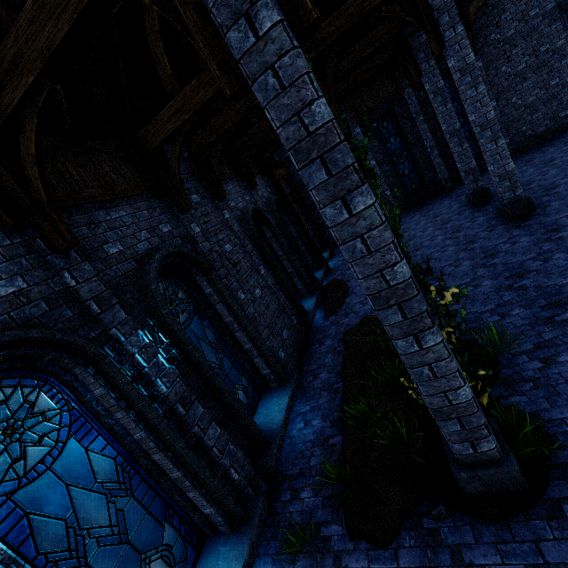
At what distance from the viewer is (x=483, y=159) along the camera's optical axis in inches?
605

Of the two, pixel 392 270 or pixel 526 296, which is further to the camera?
pixel 526 296

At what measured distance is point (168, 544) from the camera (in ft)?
12.6

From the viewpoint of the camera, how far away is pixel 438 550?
3.34m

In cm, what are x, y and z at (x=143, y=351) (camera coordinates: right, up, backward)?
(-208, -101, -421)

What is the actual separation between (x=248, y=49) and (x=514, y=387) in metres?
5.73

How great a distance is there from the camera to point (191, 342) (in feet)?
15.7

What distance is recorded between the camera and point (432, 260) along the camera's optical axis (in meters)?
9.77

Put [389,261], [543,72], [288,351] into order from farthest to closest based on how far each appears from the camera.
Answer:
[543,72]
[288,351]
[389,261]

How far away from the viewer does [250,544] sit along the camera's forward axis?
158 inches

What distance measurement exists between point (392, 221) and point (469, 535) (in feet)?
12.3

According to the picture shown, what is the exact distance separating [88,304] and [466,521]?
5503mm

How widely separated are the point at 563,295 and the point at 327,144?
608cm

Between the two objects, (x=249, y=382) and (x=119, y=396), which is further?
(x=249, y=382)

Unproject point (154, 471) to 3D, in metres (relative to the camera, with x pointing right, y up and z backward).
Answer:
(-1.82, -2.64, -4.00)

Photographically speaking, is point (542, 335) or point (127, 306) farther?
point (542, 335)

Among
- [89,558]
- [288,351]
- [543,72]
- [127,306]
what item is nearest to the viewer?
[89,558]

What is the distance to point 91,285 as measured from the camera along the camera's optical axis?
3.97 meters

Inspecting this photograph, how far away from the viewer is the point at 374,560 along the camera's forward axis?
141 inches

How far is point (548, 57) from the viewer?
13047 mm

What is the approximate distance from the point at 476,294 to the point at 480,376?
4.24 m

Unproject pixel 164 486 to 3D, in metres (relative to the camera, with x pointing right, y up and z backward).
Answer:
(-1.71, -2.91, -4.07)

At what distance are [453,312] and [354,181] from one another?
180 centimetres
